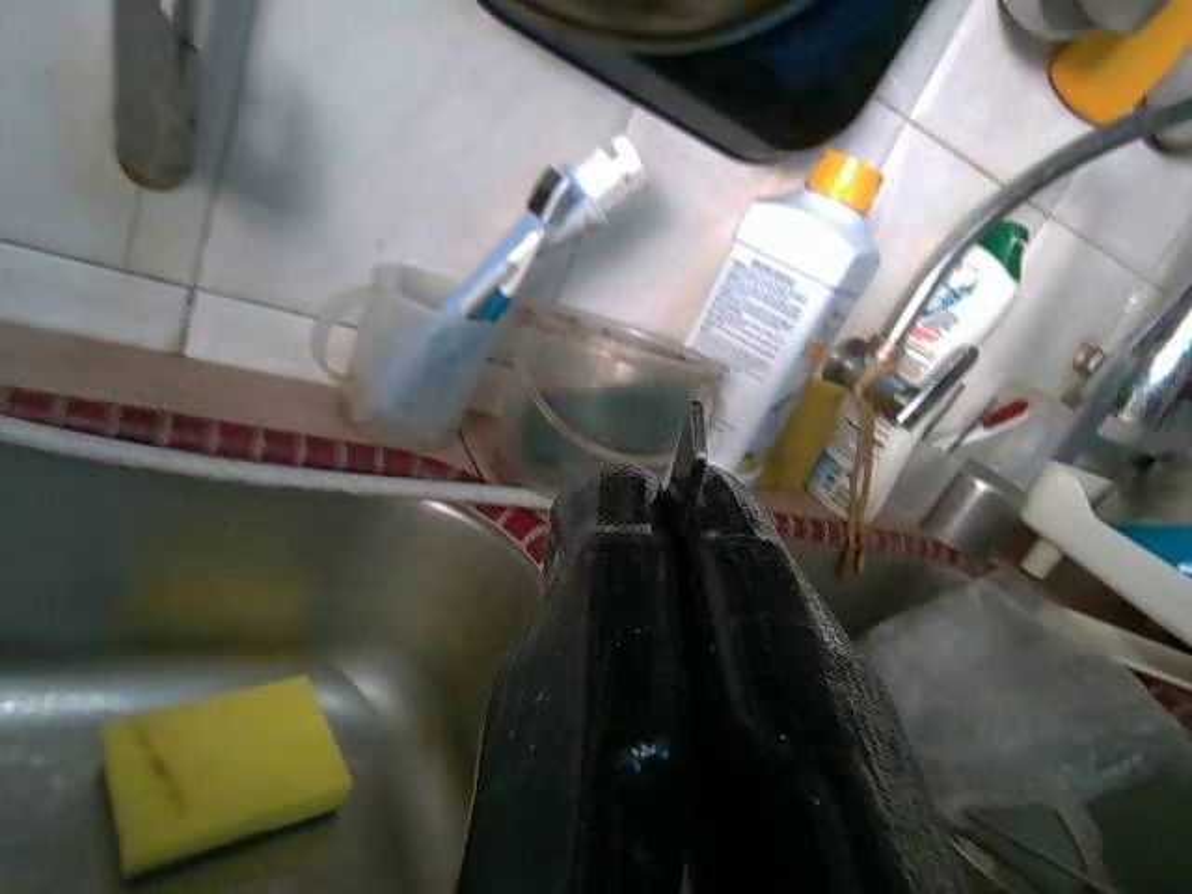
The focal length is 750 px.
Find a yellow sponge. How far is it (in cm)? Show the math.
Location: (226, 768)
Endpoints: (197, 703), (240, 837)
Size in pixels = √((240 − 197)² + (837 − 703)²) = 141 px
Real size ≈ 6.8 cm
Distance from the camera = focal length × real size / size in pixels = 750 × 6.8 / 141 = 36.2 cm
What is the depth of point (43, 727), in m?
0.340
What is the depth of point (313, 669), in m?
0.405
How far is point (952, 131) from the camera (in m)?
0.534
